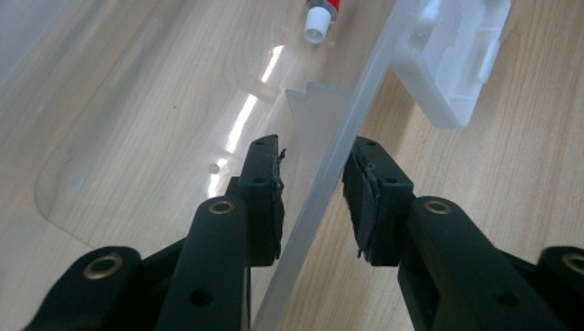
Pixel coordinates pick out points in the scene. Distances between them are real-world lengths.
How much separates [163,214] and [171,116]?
0.206ft

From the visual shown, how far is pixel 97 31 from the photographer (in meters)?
0.220

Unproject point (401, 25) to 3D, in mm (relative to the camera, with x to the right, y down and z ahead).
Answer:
(31, -40, 84)

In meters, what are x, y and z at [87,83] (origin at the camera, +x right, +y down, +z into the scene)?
(-0.143, -0.058, 0.207)

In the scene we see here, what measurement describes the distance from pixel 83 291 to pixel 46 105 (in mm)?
214

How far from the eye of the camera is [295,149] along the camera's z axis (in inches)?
6.95

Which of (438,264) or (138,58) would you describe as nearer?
(438,264)

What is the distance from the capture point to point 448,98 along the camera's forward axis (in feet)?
0.362

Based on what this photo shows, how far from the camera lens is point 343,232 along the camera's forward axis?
0.160m

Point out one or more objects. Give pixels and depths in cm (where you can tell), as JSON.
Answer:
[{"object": "white clear latch", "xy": [455, 62]}, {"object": "tube", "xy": [320, 17], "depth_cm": 17.9}]

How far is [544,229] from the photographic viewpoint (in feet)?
0.490

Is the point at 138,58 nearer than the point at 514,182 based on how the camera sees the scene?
No

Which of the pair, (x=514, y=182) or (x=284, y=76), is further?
(x=284, y=76)

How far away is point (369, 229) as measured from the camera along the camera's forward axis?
84 mm

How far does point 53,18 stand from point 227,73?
0.155m

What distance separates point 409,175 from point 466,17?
80 millimetres

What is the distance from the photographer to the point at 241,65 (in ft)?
0.648

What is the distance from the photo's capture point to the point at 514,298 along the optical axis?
5.0cm
